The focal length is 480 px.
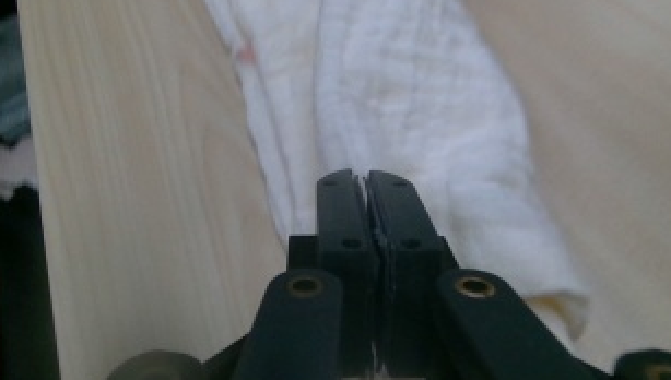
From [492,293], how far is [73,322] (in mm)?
136

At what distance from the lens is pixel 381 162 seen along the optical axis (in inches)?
5.42

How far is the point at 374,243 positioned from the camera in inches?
3.27

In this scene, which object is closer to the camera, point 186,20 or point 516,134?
point 516,134

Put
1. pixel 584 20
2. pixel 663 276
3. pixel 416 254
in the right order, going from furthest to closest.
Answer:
1. pixel 584 20
2. pixel 663 276
3. pixel 416 254

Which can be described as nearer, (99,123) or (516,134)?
(516,134)

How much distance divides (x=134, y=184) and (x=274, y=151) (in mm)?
55

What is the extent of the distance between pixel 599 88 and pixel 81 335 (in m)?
0.18

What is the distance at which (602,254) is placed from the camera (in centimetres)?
12.8

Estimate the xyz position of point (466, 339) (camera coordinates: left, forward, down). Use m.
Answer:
(-0.016, 0.060, 0.019)

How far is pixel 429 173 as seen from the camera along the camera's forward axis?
0.14 meters

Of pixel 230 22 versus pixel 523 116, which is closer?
pixel 523 116

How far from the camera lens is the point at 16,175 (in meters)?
0.31

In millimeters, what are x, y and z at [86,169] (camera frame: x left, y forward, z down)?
(98, 183, -8)

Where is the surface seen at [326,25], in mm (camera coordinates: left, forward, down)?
(3, 180, -63)

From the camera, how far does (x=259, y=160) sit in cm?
16.7

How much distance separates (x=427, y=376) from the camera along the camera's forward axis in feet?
0.25

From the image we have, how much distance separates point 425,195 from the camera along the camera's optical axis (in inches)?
5.09

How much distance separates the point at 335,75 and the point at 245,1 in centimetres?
7.6

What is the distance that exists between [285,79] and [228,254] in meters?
0.07

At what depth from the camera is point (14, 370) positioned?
0.721 ft

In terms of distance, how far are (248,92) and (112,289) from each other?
0.09 m

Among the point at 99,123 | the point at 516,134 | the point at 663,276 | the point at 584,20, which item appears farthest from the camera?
the point at 99,123
